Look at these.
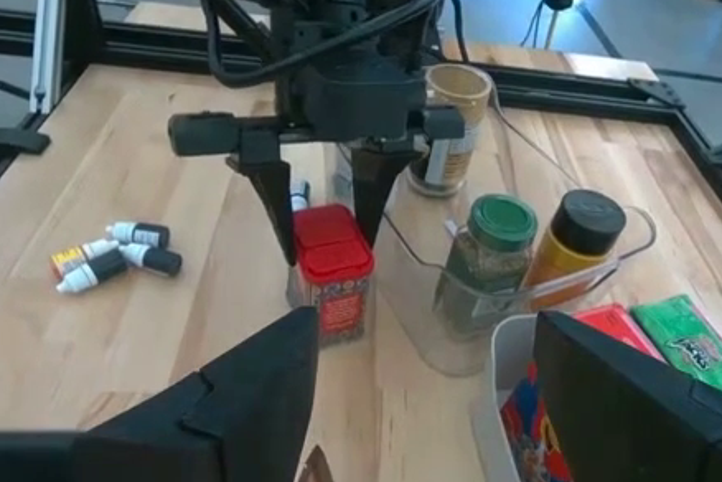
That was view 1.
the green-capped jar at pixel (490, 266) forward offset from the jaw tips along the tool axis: 22.8 centimetres.
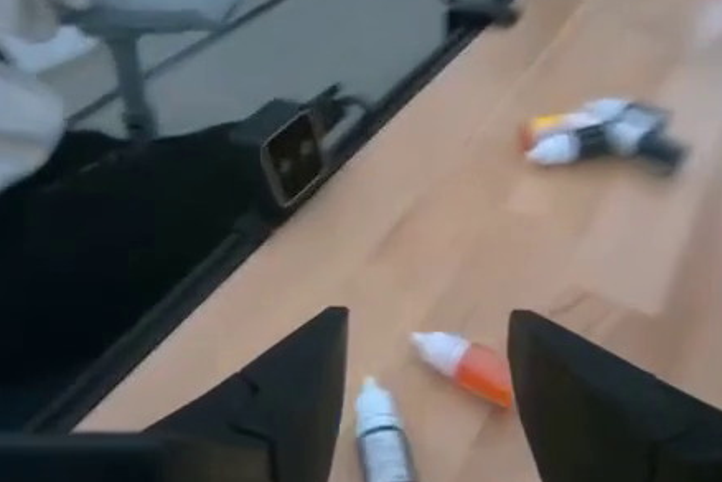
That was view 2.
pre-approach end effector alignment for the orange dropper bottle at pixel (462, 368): 1.9 centimetres to the right; 7.0 centimetres down.
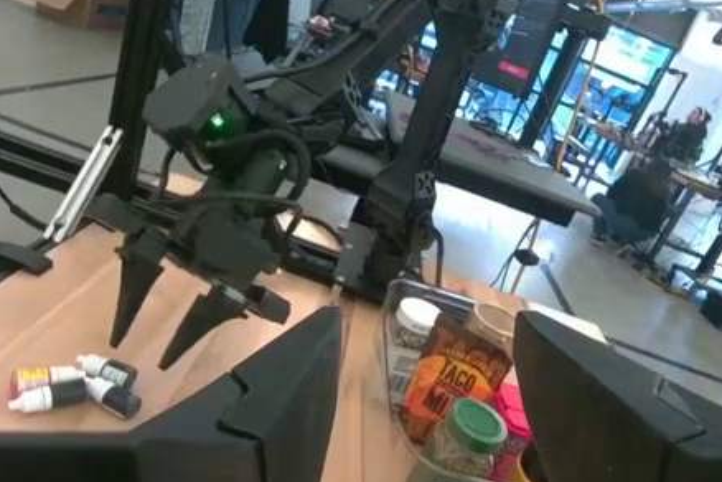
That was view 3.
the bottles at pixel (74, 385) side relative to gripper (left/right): Left.
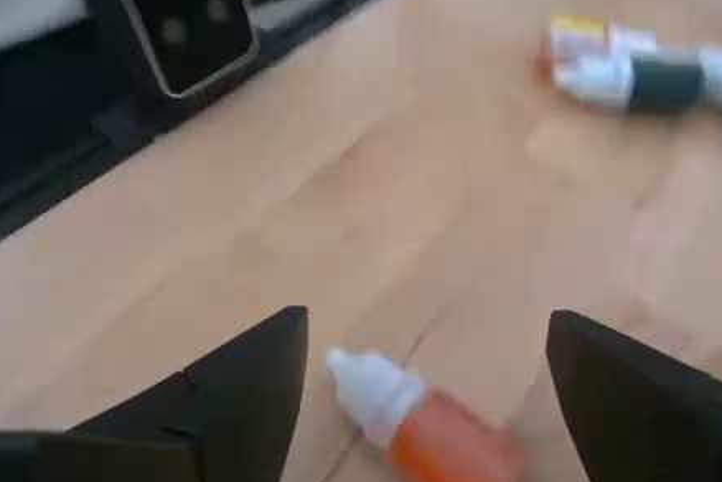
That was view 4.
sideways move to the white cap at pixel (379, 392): 1.2 centimetres to the left.
